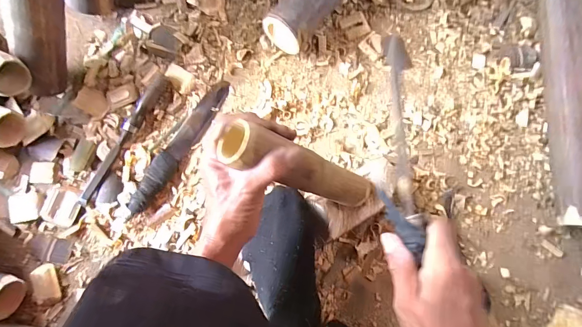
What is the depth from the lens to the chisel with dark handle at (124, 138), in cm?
52.9
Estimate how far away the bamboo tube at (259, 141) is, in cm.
40.1
